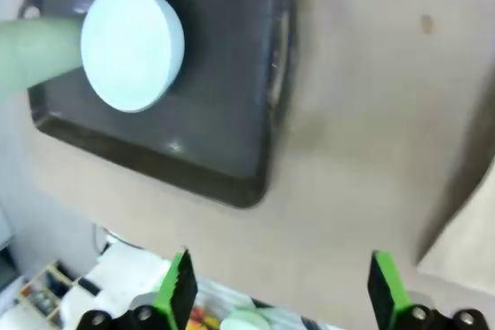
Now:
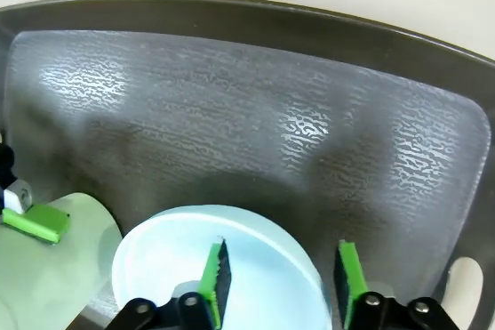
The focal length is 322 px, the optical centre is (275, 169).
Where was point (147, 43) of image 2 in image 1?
out of view
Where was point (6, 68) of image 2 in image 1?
out of view
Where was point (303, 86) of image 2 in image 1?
out of view
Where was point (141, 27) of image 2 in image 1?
out of view
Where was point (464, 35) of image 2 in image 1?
out of view
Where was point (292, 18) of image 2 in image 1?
out of view
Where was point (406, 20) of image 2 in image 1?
out of view
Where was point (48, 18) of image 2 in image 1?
out of view
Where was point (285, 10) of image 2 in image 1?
out of view
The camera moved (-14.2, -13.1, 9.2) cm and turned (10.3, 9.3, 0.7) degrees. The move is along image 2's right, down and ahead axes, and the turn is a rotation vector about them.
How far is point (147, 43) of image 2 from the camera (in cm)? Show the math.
Same point in image 1: out of view, so can't triangulate
Depth by eye ~ 16.4 cm
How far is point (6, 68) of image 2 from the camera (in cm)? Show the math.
Same point in image 1: out of view, so can't triangulate
Depth by eye ~ 19.1 cm
